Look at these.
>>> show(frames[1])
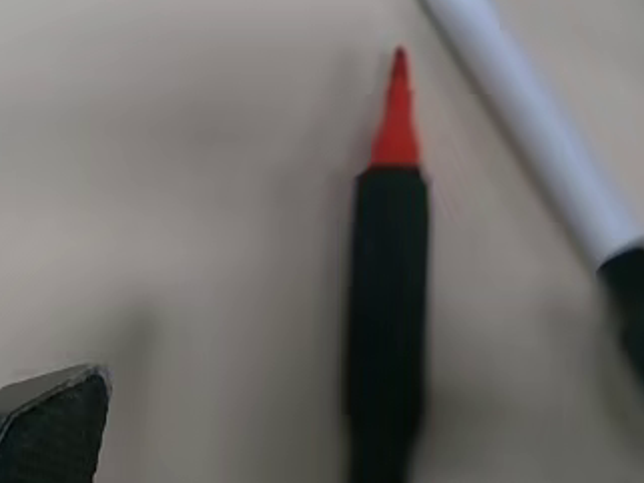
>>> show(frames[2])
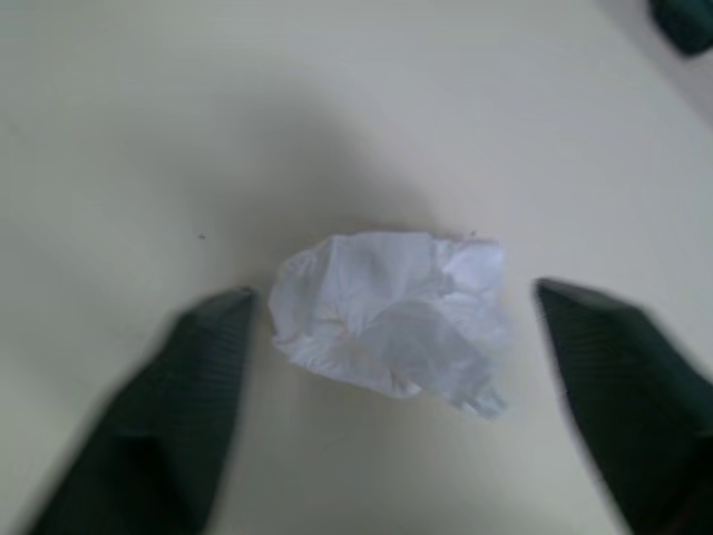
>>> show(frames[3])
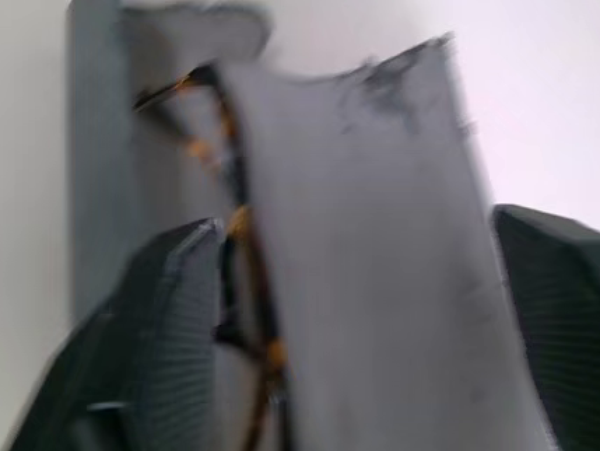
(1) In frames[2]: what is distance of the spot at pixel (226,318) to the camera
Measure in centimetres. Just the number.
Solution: 8.0
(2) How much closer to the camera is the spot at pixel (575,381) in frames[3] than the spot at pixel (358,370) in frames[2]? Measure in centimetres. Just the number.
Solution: 3.0
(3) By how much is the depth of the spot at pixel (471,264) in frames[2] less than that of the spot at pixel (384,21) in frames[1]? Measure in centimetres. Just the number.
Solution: 4.1
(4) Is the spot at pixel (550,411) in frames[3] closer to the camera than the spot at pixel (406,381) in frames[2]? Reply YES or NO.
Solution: YES
